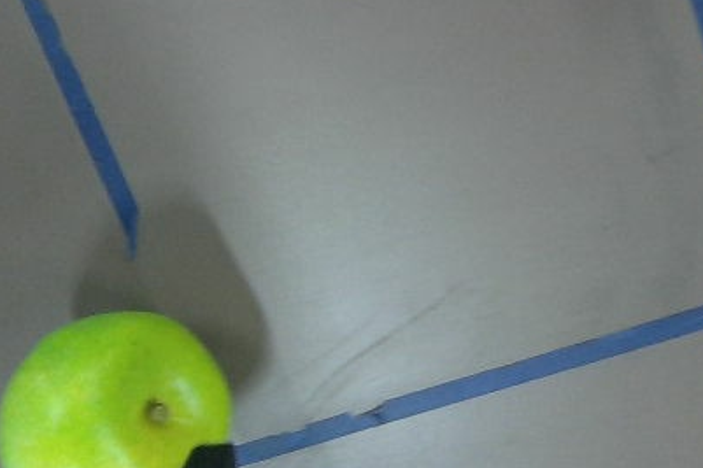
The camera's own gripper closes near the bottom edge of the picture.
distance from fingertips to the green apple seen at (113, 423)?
approx. 176 millimeters
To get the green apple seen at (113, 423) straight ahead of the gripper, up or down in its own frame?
down
